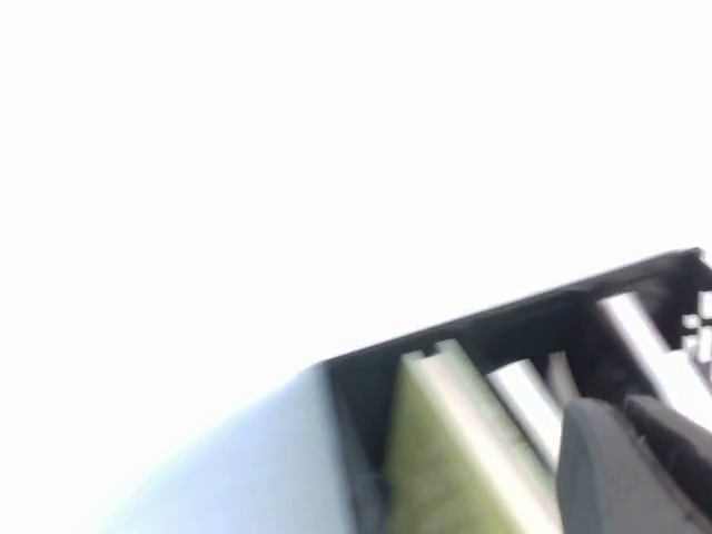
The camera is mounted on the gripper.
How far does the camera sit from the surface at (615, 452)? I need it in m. ~0.089 m
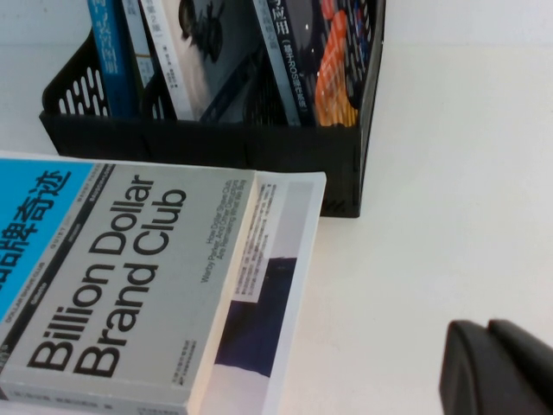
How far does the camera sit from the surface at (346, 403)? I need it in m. ~0.326 m
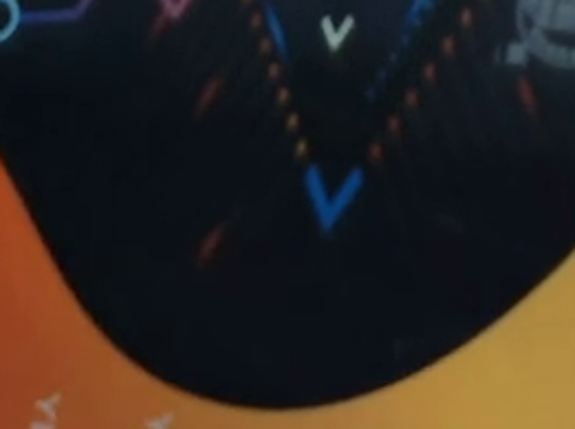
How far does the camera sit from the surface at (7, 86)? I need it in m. ~0.172 m
